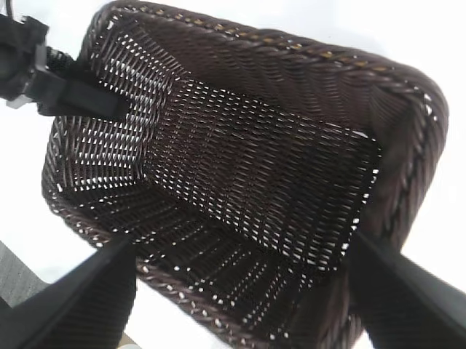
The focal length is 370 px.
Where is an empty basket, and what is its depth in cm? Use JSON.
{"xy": [291, 73], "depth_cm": 27.1}
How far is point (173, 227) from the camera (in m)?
0.33
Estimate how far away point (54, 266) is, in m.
0.46
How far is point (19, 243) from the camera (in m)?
0.50
